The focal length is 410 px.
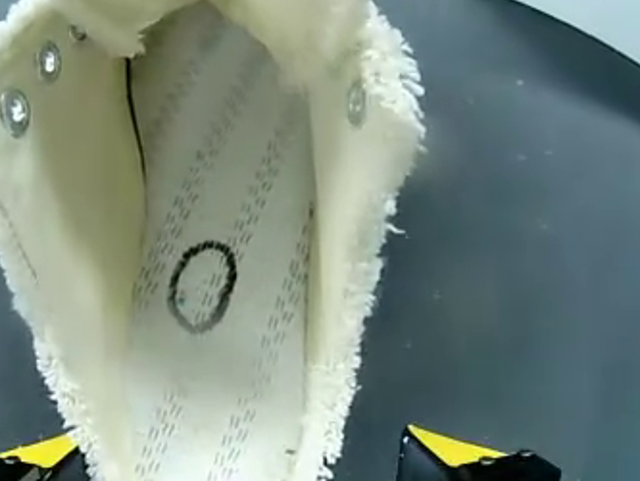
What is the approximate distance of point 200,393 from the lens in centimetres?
12.5

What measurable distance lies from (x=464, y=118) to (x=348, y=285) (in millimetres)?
153

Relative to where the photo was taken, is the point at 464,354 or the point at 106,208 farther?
the point at 464,354

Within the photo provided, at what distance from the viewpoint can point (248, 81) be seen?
165 millimetres

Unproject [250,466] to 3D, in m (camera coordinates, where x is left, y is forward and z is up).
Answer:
(0.021, 0.118, -0.074)

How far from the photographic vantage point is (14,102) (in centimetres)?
6.2

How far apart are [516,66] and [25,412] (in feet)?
1.04

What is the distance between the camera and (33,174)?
70 mm

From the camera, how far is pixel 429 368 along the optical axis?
0.16 metres

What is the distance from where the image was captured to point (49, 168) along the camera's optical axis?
0.08m

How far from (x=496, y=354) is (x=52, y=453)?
17.4 cm

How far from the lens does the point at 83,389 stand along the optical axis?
8.1 cm

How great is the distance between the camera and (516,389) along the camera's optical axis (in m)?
0.17

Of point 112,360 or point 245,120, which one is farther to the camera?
point 245,120

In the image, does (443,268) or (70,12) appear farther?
(443,268)

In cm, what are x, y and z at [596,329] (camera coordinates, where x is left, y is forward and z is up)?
(-15.9, 18.6, -4.3)

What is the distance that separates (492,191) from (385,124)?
5.74 inches

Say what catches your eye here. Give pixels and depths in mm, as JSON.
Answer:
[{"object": "shoe", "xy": [212, 201], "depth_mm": 146}]
